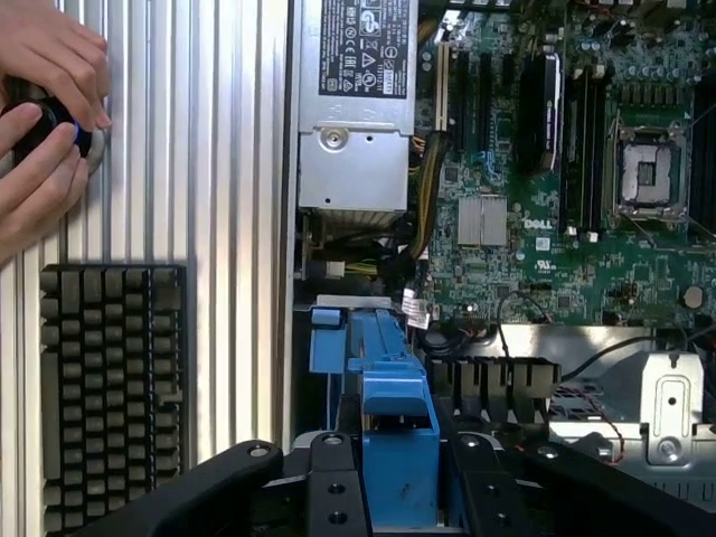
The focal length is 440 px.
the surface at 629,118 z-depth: 0.406m.
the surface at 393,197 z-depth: 0.256m.
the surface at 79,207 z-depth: 0.416m.
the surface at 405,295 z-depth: 0.348m.
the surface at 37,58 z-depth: 0.356m.
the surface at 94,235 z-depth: 0.416m.
